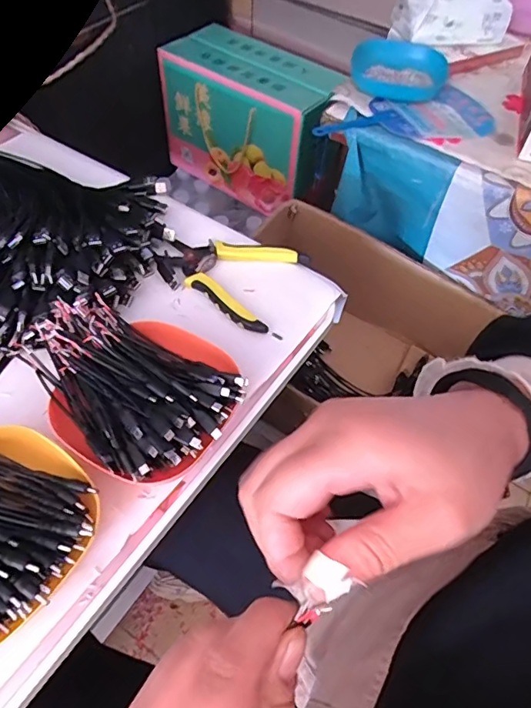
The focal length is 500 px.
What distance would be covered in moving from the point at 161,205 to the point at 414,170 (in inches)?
13.01

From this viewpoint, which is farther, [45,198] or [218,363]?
[45,198]

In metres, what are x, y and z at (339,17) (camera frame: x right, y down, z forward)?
(0.125, -0.568, 0.847)

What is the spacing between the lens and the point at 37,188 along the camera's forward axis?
1.809ft

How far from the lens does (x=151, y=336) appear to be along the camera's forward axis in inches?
17.85

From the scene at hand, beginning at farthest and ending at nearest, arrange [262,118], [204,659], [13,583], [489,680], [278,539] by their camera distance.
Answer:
1. [262,118]
2. [13,583]
3. [489,680]
4. [278,539]
5. [204,659]

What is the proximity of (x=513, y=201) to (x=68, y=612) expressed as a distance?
0.63 metres

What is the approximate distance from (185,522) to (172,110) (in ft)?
2.66

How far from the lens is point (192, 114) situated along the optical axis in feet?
3.11

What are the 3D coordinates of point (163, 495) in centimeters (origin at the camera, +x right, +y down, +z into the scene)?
(-7.9, 11.0, 39.1)

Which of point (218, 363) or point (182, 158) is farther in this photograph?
point (182, 158)

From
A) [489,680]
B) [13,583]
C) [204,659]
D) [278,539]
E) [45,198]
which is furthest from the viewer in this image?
[45,198]

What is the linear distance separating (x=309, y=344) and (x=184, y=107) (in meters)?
0.68

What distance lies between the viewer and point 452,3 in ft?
2.37

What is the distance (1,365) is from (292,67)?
2.395ft

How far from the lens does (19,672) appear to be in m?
0.32

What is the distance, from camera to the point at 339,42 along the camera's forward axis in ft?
2.89

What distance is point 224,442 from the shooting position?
1.387 feet

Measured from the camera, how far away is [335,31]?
870 millimetres

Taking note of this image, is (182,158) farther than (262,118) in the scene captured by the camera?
Yes

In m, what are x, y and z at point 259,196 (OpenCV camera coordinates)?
(-0.011, -0.309, 0.985)

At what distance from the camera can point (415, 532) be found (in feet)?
0.62

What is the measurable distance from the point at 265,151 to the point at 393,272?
32.9 centimetres
